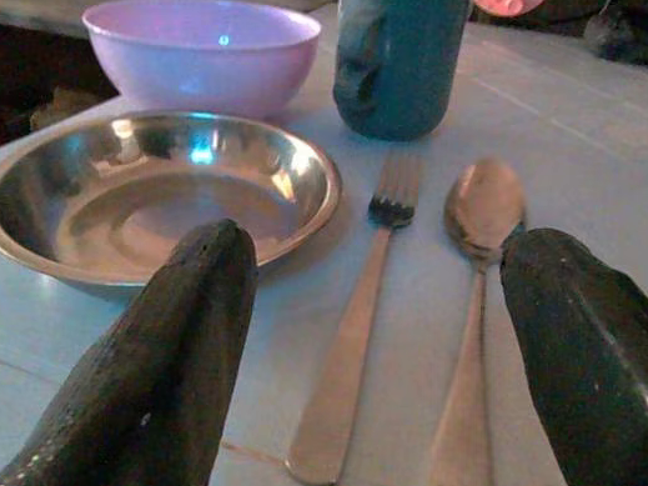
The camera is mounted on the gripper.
1. how far apart the surface at (629, 310) and the surface at (281, 58)
No need to be exact. Reply in plain English.
The Euclidean distance from the surface at (629, 310) to the surface at (281, 58) measures 24 cm.
2. how far apart the surface at (641, 364) and the surface at (402, 160)
No need to be exact. Reply in plain English.
The Euclidean distance from the surface at (641, 364) to the surface at (402, 160) measures 24 cm.
3. how far apart the surface at (517, 225) and the surface at (378, 277)
No need to be exact. Reply in plain English.
The Euclidean distance from the surface at (517, 225) to the surface at (378, 277) measures 7 cm.
4. i need the depth for the surface at (402, 160)
No need to be exact. Reply in plain English.
Relative to the camera, the surface at (402, 160) sits at a depth of 29 cm.
5. Find the distance between the surface at (378, 277) and the camera. No need to be exact. Reply in plain English.
In camera coordinates, the surface at (378, 277) has a depth of 21 cm.
6. More than 10 cm between the camera and the surface at (641, 364)? Return a boolean.
false
7. Let me know the depth of the surface at (412, 310). No need to be exact. Reply in plain English.
In camera coordinates, the surface at (412, 310) has a depth of 19 cm.
